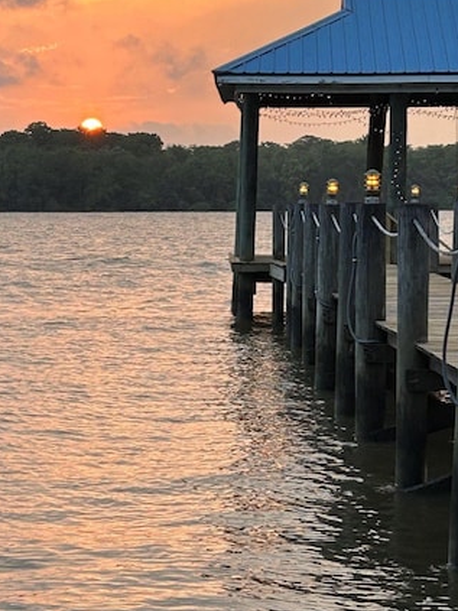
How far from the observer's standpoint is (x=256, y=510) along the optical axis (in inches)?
579

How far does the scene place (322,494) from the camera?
15.3 m

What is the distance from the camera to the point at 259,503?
15.1m

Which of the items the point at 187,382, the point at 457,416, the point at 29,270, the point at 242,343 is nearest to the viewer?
the point at 457,416

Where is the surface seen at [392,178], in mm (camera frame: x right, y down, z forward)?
(3168, -2462, 32332)

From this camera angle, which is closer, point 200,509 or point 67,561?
point 67,561

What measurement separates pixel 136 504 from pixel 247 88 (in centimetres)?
1789

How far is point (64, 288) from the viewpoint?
56.7 m

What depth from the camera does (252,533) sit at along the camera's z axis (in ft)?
44.7

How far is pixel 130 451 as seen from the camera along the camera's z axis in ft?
60.5

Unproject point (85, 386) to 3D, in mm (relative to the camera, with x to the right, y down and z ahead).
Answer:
(-2229, 1258, 25487)

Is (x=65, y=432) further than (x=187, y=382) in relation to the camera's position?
No

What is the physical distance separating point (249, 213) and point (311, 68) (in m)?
3.38

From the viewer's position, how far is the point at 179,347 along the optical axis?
32.0 m

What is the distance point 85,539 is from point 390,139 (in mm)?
20293

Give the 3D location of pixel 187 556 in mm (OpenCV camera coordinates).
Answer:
(-324, 1958, 12696)

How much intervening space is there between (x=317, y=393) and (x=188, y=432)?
322cm

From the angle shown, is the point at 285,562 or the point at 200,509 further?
the point at 200,509

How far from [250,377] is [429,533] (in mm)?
12235

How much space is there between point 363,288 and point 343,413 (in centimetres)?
315

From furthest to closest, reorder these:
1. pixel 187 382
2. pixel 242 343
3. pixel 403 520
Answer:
pixel 242 343, pixel 187 382, pixel 403 520

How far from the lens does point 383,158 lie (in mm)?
36785

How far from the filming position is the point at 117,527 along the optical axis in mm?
13876
